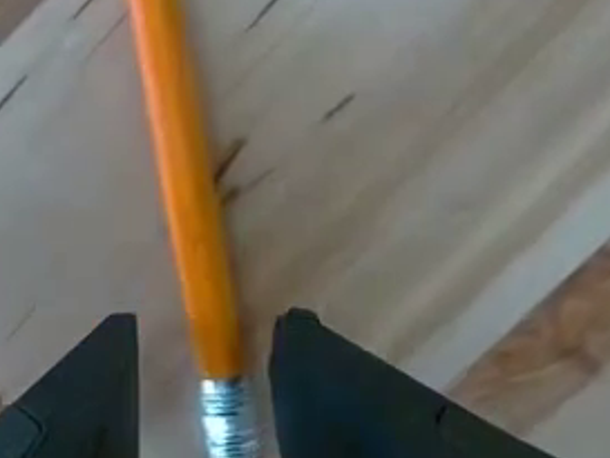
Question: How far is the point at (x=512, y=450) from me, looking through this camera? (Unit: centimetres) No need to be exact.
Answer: 7 cm

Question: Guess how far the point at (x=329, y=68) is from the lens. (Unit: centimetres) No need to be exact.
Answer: 11 cm

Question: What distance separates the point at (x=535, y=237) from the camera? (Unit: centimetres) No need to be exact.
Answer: 12 cm

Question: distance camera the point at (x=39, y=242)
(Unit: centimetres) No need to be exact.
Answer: 10 cm

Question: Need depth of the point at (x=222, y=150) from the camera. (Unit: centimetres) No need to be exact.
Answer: 11 cm

